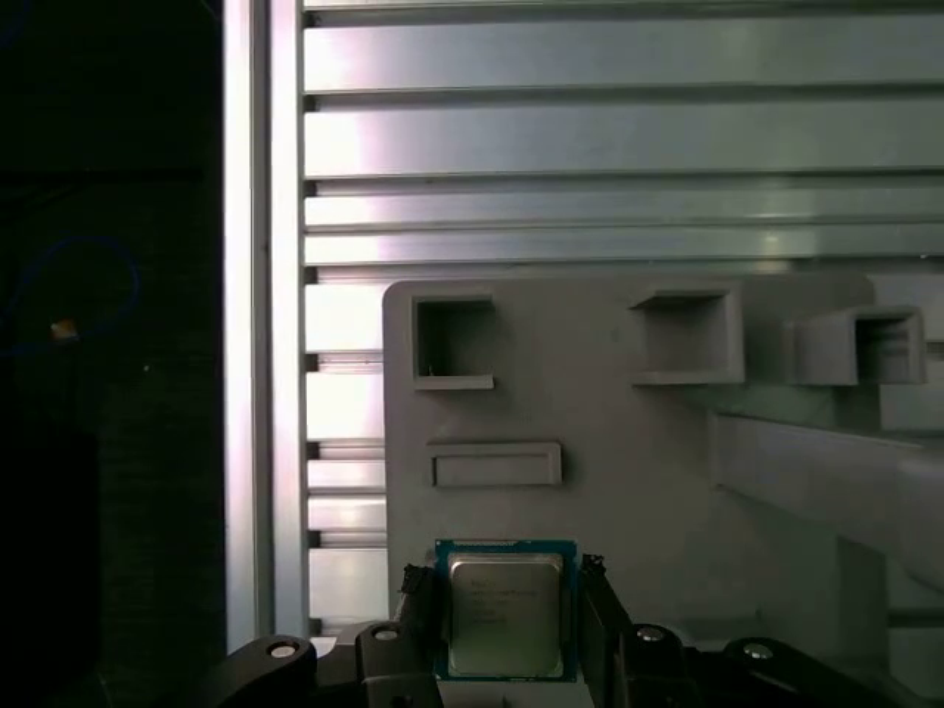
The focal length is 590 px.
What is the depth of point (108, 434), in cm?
111.3
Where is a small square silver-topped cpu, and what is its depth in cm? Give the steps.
Pixel: (506, 593)
Endpoints: (505, 553), (505, 676)
Size in the image = 676 - 553 = 123 px
True size ≈ 3.1 cm
Distance = focal length * true size / size in the image = 590 * 3.1 / 123 = 14.9 cm
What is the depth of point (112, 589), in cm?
110.2
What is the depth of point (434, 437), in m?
0.256
